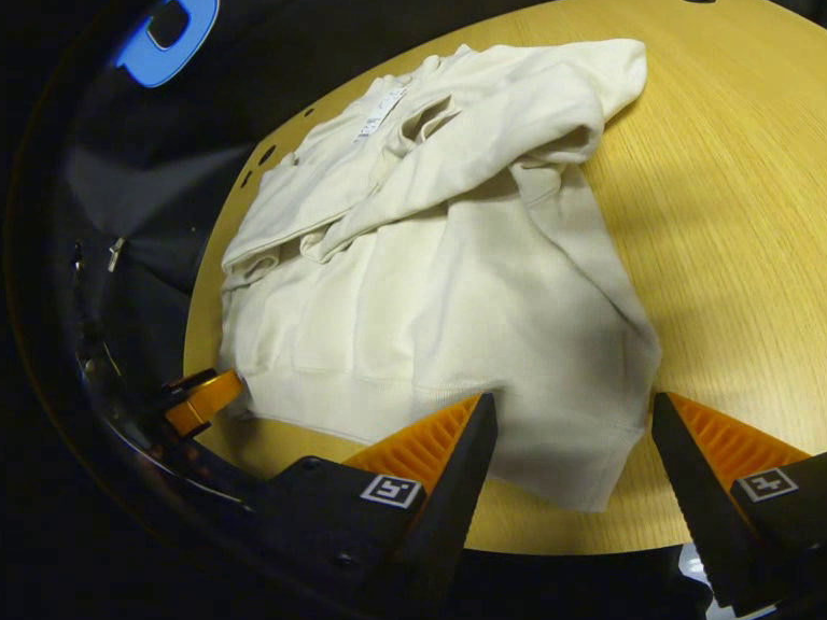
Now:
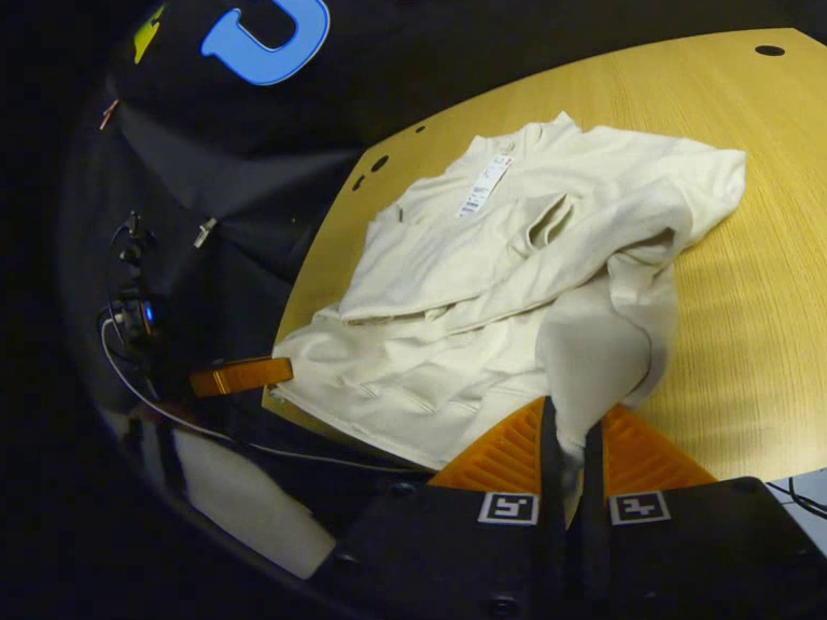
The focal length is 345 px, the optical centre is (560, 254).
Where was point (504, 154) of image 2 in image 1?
[400, 87]
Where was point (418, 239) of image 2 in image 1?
[307, 176]
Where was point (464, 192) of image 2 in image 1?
[357, 126]
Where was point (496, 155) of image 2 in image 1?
[392, 89]
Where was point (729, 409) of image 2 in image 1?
[670, 299]
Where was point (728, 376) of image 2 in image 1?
[658, 256]
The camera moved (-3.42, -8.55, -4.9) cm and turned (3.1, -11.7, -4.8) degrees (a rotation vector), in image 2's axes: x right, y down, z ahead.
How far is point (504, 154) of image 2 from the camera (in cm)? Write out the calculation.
Same point in image 1: (400, 87)
Lens distortion: too large to triangulate
Estimated depth ≈ 48.4 cm
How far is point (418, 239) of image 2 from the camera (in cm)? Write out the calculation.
Same point in image 1: (307, 176)
Lens distortion: too large to triangulate
Estimated depth ≈ 45.1 cm
